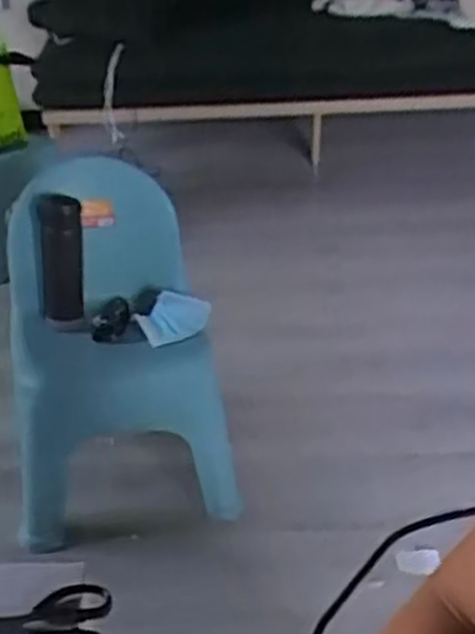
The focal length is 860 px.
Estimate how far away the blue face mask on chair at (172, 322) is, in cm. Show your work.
Opposite edges: (147, 340), (208, 302)
Real size: about 12.8 cm
Apparent size = sqrt((208 - 147)^2 + (340 - 302)^2) = 72 px
Depth = focal length * real size / apparent size = 860 * 12.8 / 72 = 152.9 cm
